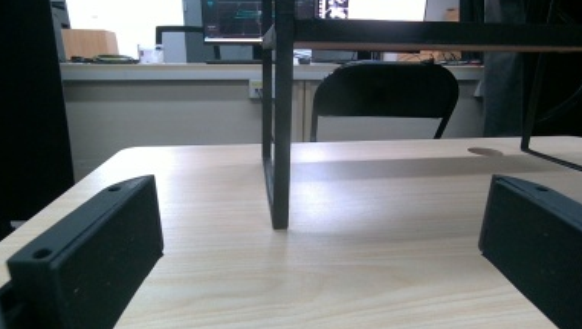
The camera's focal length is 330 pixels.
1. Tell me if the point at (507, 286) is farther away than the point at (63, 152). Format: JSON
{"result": false}
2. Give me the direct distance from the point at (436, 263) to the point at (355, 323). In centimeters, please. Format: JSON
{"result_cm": 8.2}
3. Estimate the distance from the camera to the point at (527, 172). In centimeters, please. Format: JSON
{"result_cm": 39.3}
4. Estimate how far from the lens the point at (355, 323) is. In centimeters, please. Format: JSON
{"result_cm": 16.6}
